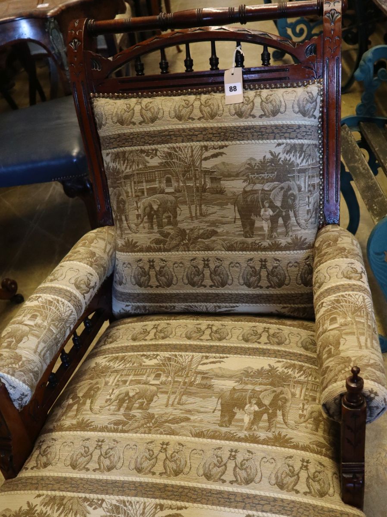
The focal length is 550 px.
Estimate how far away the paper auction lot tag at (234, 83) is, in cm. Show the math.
Edge pixels: (233, 67), (234, 104)
True size ≈ 7.8 cm
Apparent size = √((234 − 233)² + (104 − 67)²) = 37 px
Depth = focal length × true size / apparent size = 550 × 7.8 / 37 = 115.9 cm
